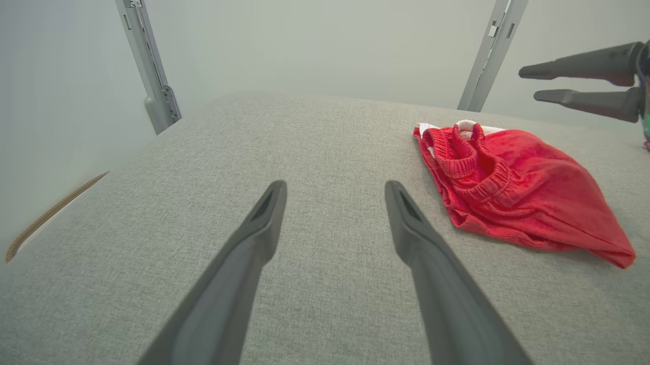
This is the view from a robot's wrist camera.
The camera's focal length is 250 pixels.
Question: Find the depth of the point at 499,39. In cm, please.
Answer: 64.1 centimeters

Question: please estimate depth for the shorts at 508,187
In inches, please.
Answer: 8.2 inches

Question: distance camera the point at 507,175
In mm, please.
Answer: 210 millimeters

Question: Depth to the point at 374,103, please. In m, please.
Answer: 0.473 meters

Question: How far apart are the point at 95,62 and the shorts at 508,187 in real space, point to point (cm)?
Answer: 82.7 centimeters

